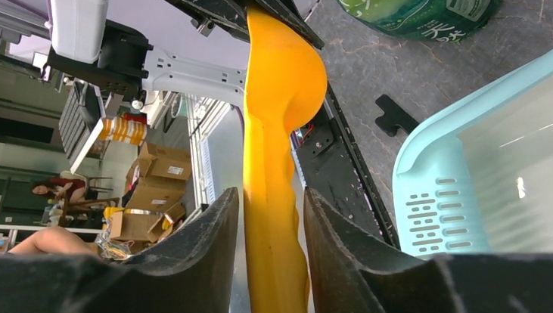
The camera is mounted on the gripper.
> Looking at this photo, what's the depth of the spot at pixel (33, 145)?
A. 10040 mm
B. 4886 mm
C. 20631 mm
B.
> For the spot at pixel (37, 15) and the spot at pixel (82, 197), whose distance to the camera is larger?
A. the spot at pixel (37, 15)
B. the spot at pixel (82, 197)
B.
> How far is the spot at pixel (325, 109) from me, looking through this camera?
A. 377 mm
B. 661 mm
B.
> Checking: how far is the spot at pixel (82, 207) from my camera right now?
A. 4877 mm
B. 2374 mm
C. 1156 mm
A.
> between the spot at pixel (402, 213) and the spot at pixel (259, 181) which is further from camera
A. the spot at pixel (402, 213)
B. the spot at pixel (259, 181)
A.
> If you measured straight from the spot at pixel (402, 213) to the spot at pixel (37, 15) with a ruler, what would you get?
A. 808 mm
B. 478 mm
A.
